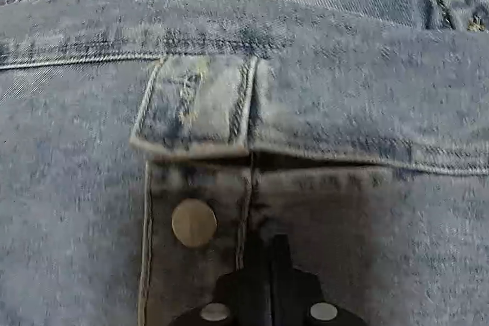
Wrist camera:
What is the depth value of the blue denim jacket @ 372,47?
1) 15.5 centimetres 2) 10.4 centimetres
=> 2
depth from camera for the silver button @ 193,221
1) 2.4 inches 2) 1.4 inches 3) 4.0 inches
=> 3
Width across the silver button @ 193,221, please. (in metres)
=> 0.014 metres
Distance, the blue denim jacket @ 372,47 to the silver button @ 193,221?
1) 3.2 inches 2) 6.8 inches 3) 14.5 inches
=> 1
